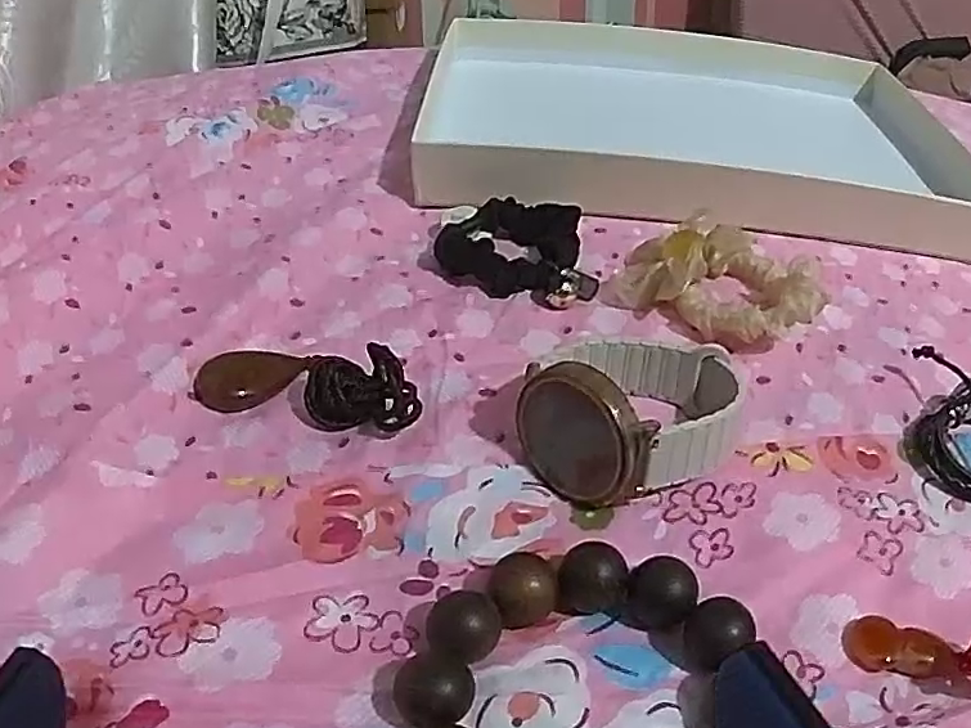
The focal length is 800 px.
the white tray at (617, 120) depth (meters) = 0.449
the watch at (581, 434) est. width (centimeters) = 6.8
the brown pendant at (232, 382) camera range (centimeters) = 28.1
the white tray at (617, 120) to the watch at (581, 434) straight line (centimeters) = 30.6
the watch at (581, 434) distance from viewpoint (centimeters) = 22.7
